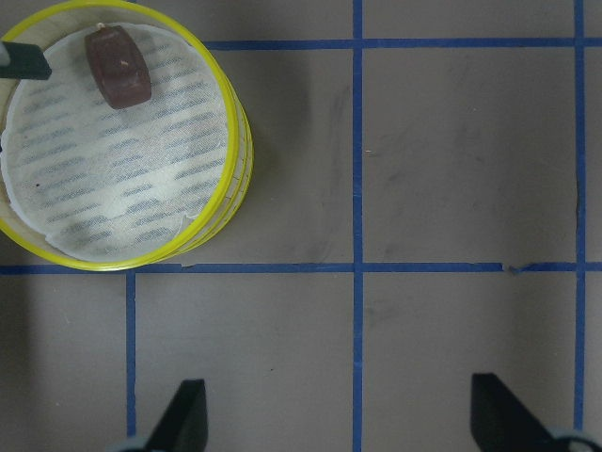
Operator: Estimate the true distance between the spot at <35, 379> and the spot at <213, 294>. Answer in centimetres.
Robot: roughly 22 cm
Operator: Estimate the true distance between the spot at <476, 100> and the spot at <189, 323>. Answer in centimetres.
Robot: roughly 39 cm
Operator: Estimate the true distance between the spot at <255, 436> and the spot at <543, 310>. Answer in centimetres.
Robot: roughly 34 cm
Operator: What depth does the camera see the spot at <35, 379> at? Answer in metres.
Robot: 0.47 m.
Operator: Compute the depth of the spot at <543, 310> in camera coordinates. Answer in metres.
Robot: About 0.46 m from the camera.
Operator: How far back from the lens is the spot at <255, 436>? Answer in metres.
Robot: The camera is 0.47 m from the spot at <255, 436>.
